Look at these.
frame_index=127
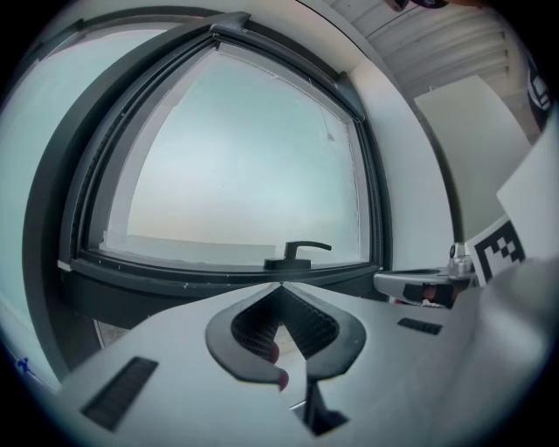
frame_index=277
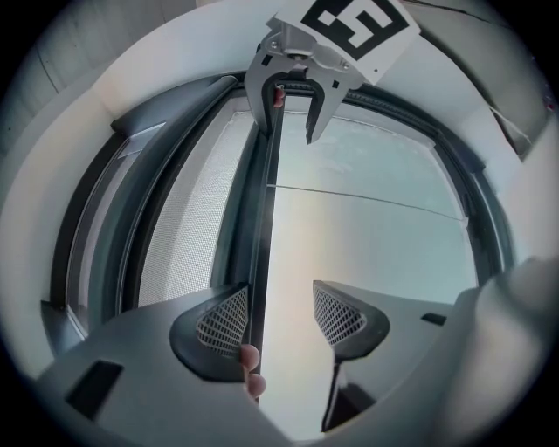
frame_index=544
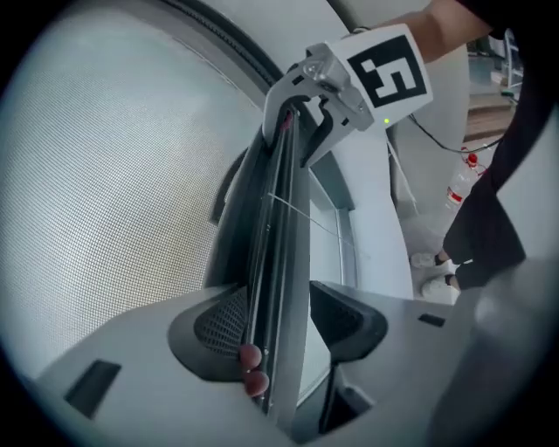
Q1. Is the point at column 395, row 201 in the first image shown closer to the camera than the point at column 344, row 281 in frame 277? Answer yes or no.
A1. no

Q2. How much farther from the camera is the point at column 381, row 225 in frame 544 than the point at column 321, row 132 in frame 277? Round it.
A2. 54 centimeters

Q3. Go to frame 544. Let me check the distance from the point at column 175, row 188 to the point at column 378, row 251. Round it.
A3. 90 centimeters

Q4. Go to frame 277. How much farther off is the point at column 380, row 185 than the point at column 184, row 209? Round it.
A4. 4 centimeters

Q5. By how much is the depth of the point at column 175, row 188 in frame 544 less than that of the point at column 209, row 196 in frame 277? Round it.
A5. 8 centimeters

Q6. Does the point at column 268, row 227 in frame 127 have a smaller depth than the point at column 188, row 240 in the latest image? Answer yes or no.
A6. no

